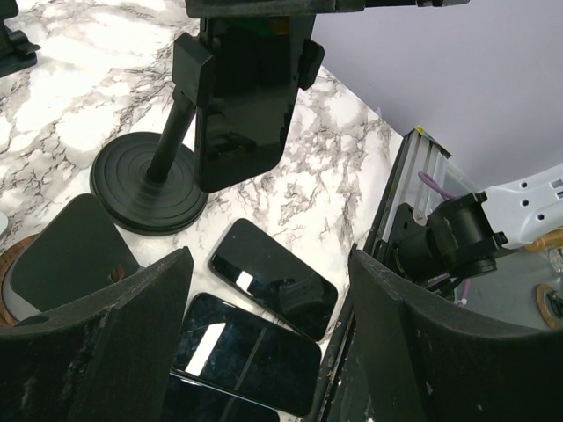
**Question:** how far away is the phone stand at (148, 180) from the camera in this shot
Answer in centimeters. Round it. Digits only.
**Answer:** 34

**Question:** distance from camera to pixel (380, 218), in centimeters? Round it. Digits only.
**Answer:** 51

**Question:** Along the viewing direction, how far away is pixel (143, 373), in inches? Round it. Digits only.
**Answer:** 4

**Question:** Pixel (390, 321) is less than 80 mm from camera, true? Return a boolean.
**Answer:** False

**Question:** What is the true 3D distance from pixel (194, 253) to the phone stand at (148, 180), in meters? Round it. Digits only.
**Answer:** 0.08

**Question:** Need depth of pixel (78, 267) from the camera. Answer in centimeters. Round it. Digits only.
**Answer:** 21

